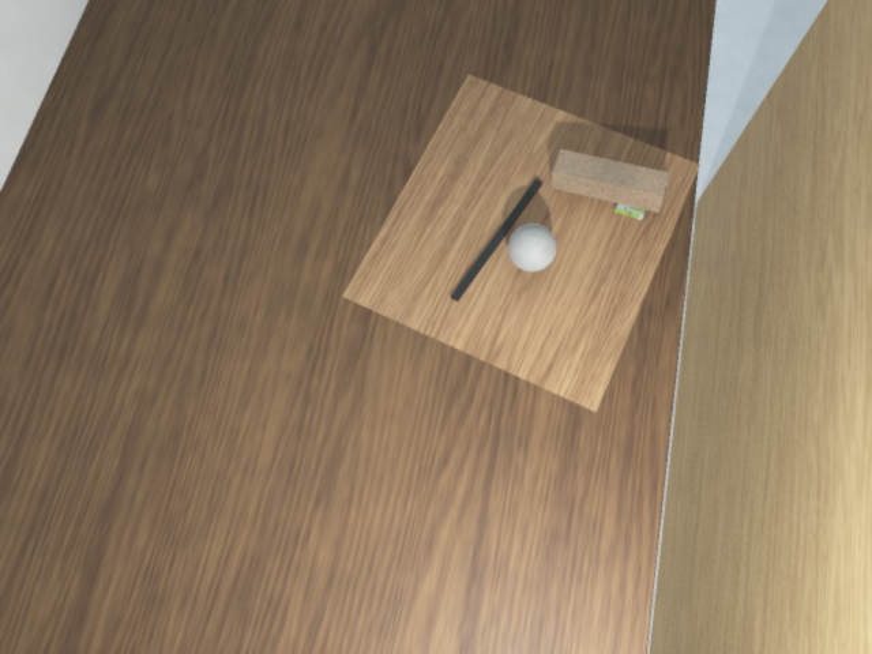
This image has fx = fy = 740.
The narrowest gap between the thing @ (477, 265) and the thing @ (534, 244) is 2.2 centimeters.
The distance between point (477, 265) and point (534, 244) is 9.5 centimeters.
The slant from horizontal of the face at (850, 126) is 90 deg.
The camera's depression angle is 70 deg.
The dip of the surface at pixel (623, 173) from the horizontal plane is 8 deg.
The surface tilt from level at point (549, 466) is 0 deg.
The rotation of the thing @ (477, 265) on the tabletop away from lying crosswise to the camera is 56 deg.
